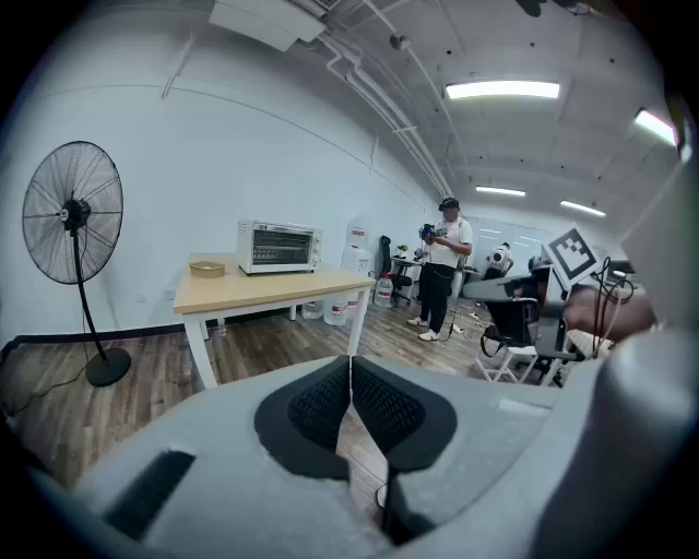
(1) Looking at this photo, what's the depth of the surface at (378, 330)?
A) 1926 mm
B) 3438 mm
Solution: A
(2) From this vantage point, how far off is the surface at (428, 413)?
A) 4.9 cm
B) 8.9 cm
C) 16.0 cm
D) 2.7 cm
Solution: A
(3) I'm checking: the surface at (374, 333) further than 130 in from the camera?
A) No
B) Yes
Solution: A
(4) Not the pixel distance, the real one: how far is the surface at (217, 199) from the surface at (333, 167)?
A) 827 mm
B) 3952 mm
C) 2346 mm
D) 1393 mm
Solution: D
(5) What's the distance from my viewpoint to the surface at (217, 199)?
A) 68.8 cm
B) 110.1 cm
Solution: B
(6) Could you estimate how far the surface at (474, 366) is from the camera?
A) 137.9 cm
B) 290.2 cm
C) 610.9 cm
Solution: A
